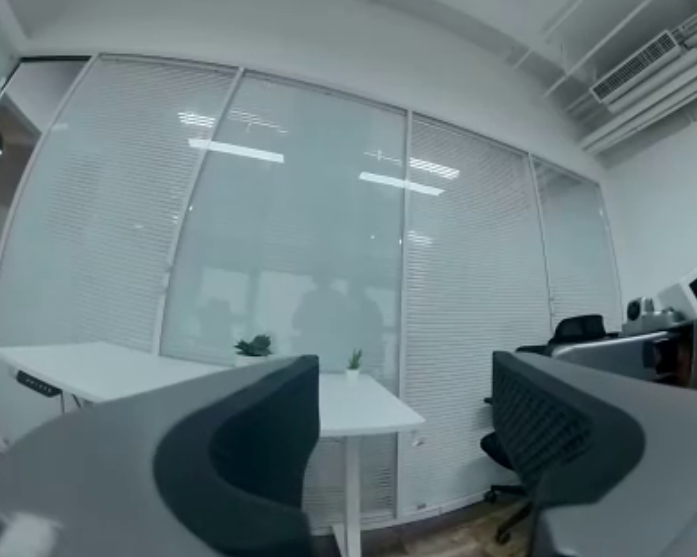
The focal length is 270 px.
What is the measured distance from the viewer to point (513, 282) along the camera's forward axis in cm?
145.0

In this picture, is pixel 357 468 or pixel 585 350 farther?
pixel 357 468

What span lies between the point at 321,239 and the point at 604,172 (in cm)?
294.4

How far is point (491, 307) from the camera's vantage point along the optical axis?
54.98 inches

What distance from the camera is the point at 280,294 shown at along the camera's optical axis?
1.226 meters

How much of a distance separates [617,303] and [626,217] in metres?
0.905

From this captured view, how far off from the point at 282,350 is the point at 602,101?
301.0 cm

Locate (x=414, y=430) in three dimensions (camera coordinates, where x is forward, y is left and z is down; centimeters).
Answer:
(67.2, -15.5, 40.5)

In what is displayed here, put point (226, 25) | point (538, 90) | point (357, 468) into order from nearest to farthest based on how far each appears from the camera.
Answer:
point (357, 468) → point (226, 25) → point (538, 90)

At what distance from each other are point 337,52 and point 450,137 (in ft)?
3.139

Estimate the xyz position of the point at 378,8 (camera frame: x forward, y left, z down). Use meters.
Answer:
(1.550, -0.122, -2.185)

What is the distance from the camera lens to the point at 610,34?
888 millimetres

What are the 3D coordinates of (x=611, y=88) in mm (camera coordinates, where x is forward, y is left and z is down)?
(1210, -2144, -1532)

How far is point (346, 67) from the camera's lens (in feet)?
4.673

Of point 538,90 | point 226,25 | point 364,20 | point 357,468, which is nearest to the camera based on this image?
point 357,468

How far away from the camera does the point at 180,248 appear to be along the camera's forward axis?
1.159 m

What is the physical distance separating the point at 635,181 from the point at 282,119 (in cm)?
314.8

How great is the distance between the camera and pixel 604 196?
179.8 centimetres

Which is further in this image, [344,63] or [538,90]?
[538,90]

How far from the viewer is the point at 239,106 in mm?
1278

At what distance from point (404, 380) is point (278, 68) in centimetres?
182.2

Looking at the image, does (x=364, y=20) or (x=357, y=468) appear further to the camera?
(x=364, y=20)

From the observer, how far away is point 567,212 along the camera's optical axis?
164.5 cm
